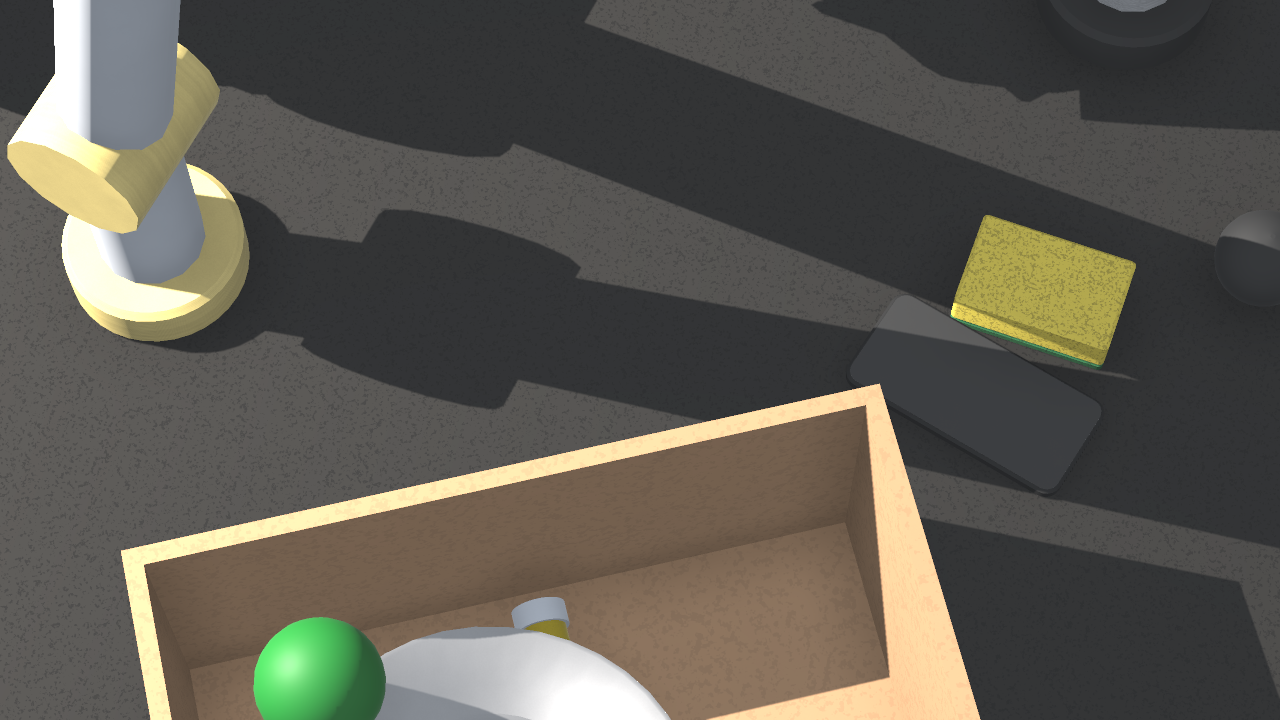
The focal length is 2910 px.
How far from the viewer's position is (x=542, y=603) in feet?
5.223

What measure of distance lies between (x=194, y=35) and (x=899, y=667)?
59.7 centimetres

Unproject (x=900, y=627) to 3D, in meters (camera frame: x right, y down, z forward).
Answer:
(0.139, 0.143, 1.555)

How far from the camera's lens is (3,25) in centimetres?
180.5

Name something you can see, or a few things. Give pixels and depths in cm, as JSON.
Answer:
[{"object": "sponge", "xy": [1042, 292], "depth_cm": 169.4}]

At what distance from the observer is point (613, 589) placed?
1.647 m

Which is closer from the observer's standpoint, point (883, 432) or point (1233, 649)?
point (883, 432)

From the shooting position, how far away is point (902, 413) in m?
1.690

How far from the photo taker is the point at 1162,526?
1667mm

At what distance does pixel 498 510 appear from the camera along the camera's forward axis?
1.523 metres

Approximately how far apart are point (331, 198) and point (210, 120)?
0.093 m

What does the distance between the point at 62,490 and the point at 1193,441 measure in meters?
0.655

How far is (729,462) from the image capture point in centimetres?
154.0

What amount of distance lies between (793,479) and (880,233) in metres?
0.222

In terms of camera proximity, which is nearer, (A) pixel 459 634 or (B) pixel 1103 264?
(A) pixel 459 634

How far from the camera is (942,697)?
4.841 ft

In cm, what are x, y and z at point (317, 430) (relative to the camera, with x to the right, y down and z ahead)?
(-18.8, 4.1, 169.1)

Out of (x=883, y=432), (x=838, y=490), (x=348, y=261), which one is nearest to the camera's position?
(x=883, y=432)
